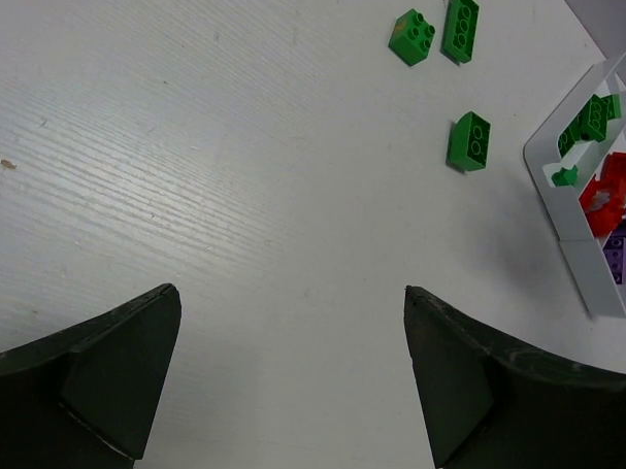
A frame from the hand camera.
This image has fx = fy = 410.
Query: Suppose the green lego seen at (412, 38) and a cup placed at the exact middle of the image trade positions. Which way does the cup travel, right or left?
Result: Right.
Query: Answer false or true: in the wrist camera view, the gripper is to the right of the green lego seen at (412, 38).
Result: False.
